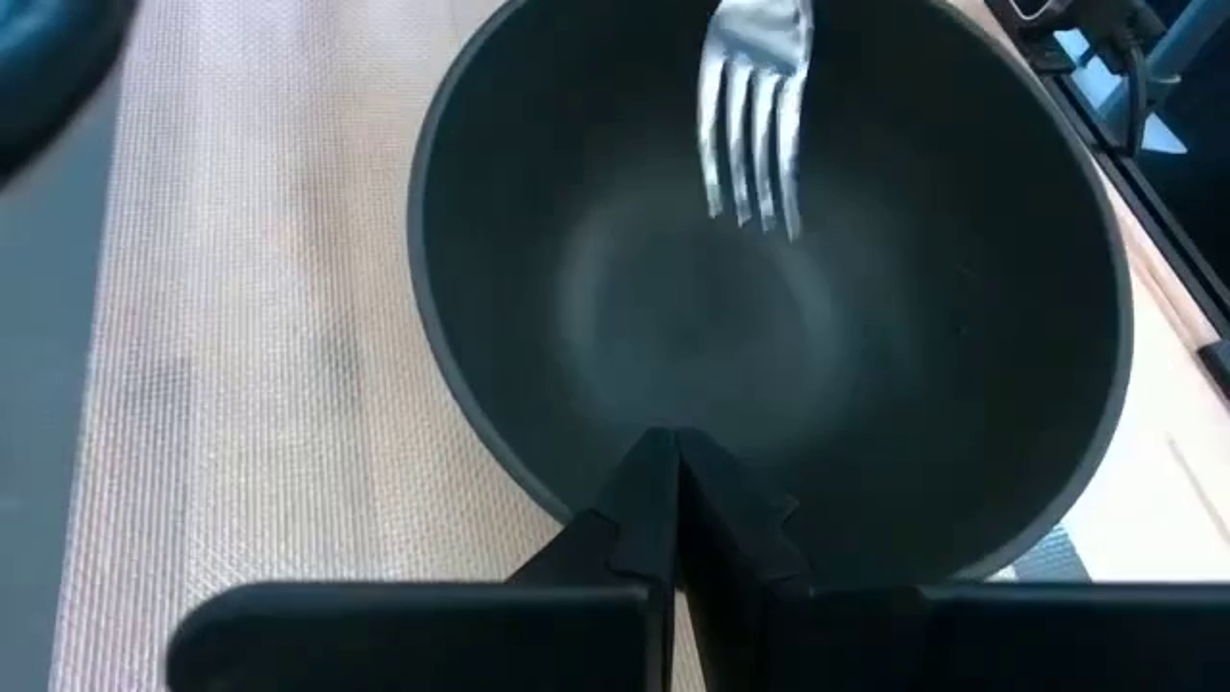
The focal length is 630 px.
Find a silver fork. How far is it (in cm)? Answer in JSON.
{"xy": [758, 39], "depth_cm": 16.3}
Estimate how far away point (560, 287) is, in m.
0.172
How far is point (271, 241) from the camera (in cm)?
18.9
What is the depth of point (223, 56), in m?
0.216
